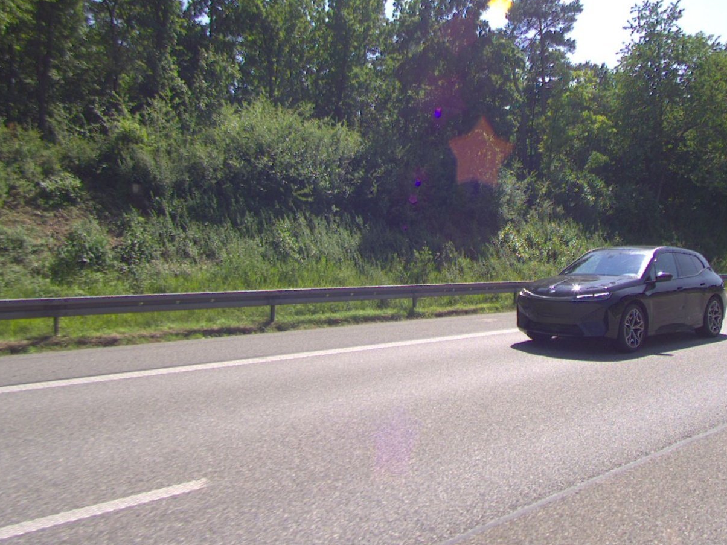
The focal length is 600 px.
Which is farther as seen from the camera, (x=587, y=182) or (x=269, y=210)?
(x=587, y=182)

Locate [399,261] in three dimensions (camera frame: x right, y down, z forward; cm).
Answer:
(120, -37, 1968)

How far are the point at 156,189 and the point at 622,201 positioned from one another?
25.7 meters

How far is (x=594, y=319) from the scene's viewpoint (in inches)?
365

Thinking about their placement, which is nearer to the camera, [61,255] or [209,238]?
[61,255]

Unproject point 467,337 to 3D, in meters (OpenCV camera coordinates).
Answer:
(1.88, 1.14, 10.81)

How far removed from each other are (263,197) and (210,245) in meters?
3.93

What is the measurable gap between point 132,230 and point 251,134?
6.63 meters

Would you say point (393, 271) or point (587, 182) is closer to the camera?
point (393, 271)

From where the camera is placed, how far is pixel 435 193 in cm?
2458

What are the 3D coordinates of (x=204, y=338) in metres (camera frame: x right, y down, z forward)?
(-2.80, 1.12, 10.81)

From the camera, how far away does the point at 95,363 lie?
27.4 feet

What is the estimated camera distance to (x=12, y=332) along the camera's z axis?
1207cm

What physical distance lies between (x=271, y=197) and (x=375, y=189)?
12.6ft

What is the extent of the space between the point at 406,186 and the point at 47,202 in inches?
472

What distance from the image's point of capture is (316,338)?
10629 mm

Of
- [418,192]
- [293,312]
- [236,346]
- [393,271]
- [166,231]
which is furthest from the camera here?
[418,192]

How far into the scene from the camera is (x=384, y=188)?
22901mm

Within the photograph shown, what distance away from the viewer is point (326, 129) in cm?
2436

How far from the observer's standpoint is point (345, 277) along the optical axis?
57.7 feet

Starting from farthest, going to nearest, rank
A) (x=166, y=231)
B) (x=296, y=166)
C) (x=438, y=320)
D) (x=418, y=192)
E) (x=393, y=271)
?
1. (x=418, y=192)
2. (x=296, y=166)
3. (x=393, y=271)
4. (x=166, y=231)
5. (x=438, y=320)

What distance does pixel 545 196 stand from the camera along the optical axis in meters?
31.6

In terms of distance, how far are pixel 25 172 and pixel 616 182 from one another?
3377cm
